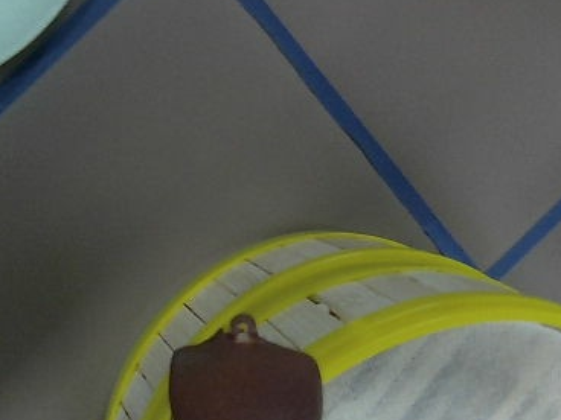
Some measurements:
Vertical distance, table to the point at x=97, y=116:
0.0 in
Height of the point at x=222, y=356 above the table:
6.7 in
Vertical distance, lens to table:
12.4 in
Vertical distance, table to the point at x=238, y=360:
6.8 in
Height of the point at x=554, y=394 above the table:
4.6 in
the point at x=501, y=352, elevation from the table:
4.4 in
